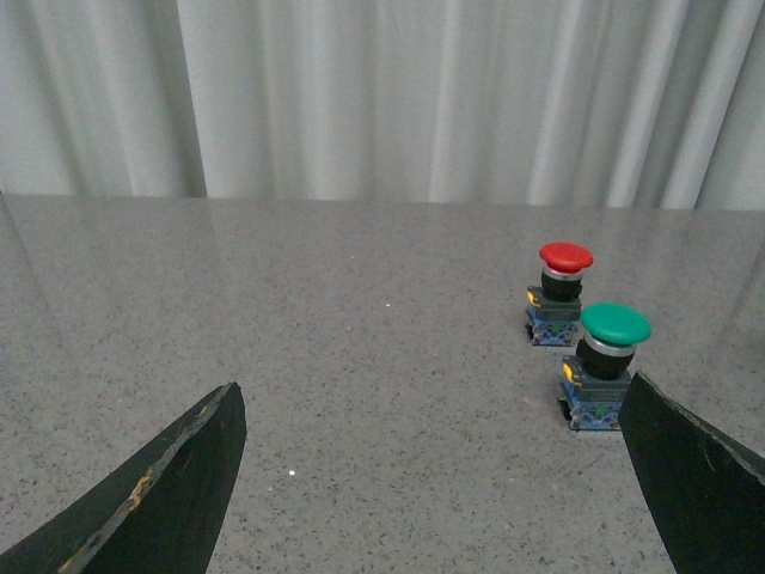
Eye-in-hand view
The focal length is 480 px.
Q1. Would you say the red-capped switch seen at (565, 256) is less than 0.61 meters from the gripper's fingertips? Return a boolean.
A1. true

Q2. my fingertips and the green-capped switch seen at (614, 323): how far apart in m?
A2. 0.205 meters

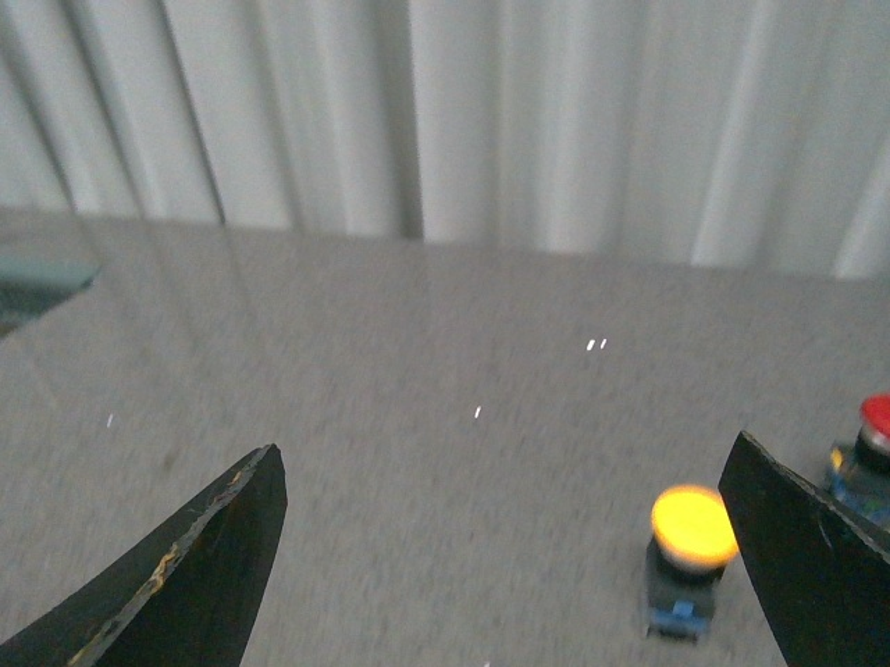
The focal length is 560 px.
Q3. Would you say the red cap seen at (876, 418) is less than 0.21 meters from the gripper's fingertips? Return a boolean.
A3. false

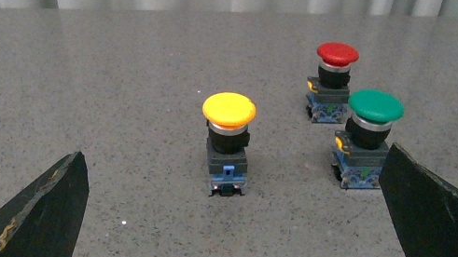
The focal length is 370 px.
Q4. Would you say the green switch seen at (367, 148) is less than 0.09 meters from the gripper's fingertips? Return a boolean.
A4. false

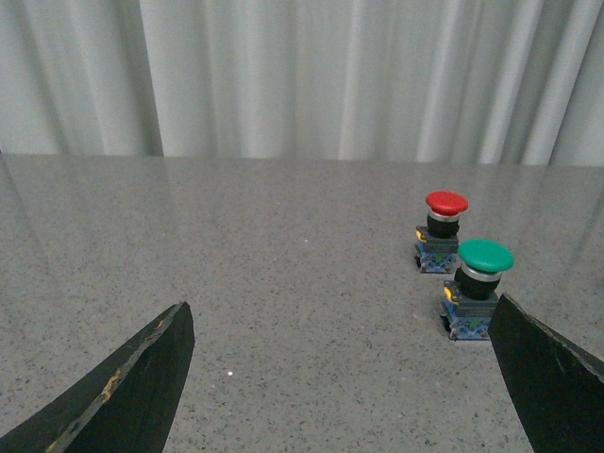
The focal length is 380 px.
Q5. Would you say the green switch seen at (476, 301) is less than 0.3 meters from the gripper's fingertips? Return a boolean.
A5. true

